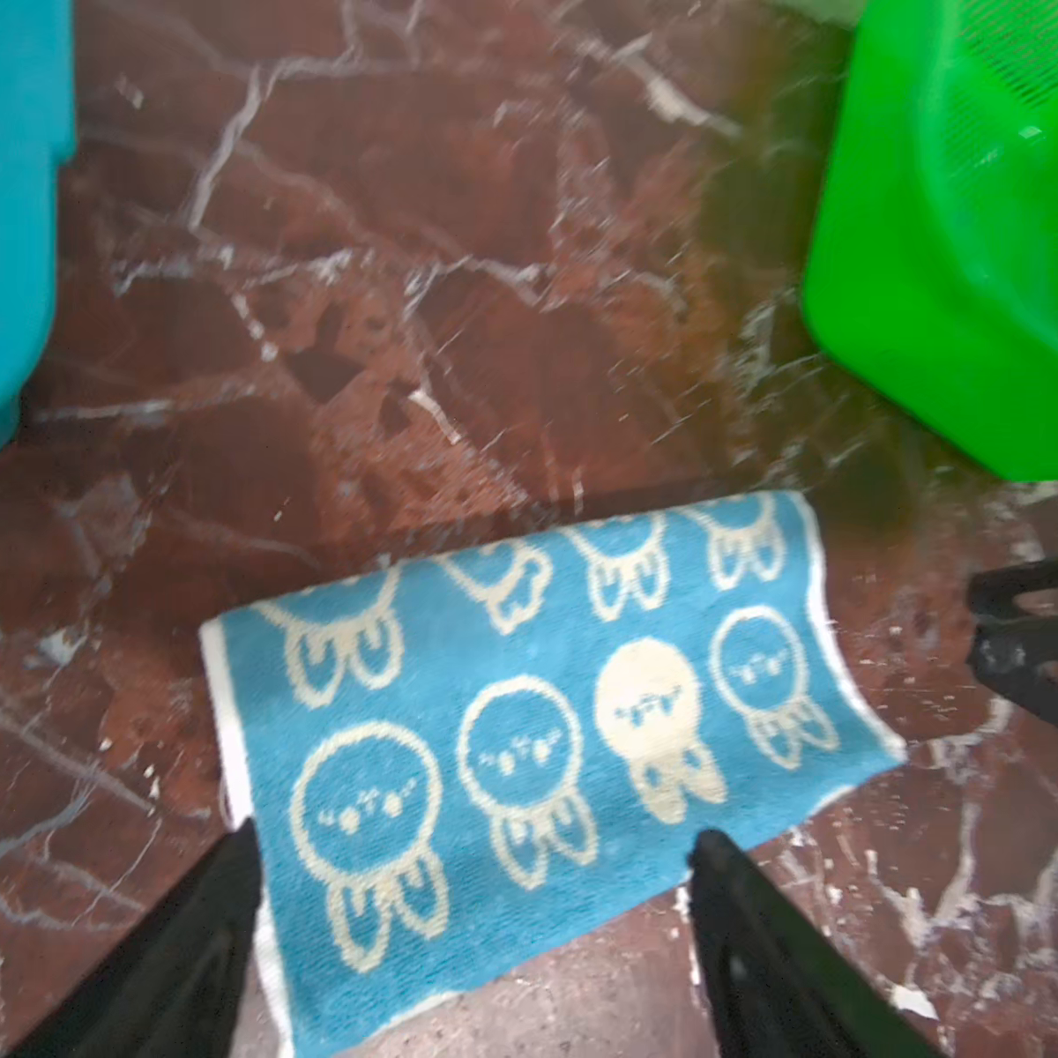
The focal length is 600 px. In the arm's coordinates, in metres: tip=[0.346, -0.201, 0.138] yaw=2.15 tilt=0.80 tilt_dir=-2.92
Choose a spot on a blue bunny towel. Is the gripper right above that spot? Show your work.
Blue bunny towel: at (495, 718)
Going straight down, the gripper lands at: (347, 784)
Error right in the image ≈ 0.054 m
Error up in the image ≈ 0.019 m
Image right, in the arm's axes = (cos(yaw), sin(yaw)) = (cos(2.15), sin(2.15)) = (-0.547, 0.837)
Image up, in the arm's axes = (-sin(yaw), cos(yaw)) = (-0.837, -0.547)
Move = error right × image right + error up × image up = 0.054 × (-0.547, 0.837) + 0.019 × (-0.837, -0.547) = (-0.045, 0.035) m
Target = tip + move = (0.346, -0.201) + (-0.045, 0.035) = (0.301, -0.166) m
Length of the move = √((-0.045)² + 0.035²) = 0.057 m
Lined up (within 0.02 m)? 0.057 ≥ 0.02, so no
